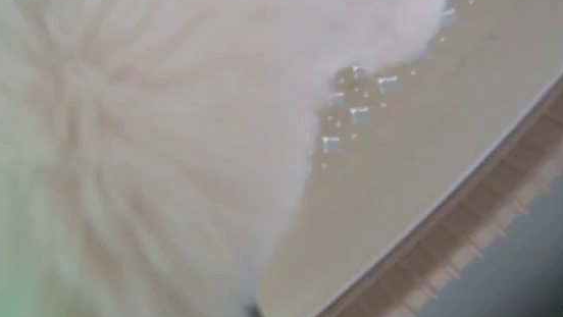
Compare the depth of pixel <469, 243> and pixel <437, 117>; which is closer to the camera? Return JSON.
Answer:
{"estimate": "pixel <469, 243>"}
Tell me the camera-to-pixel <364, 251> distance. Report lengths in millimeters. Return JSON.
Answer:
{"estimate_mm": 136}
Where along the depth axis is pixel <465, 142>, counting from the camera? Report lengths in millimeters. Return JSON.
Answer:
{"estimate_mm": 136}
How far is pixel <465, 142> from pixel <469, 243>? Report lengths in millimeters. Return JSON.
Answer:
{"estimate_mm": 25}
